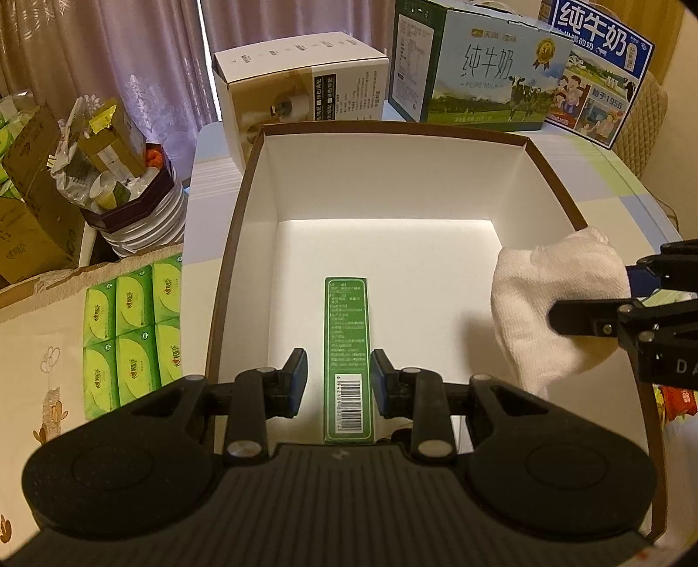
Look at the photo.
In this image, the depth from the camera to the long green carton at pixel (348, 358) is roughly 19 cm.
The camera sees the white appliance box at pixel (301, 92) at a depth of 29 cm.
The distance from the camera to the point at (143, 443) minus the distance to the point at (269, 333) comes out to -20 cm.
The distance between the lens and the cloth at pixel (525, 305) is 15 cm.
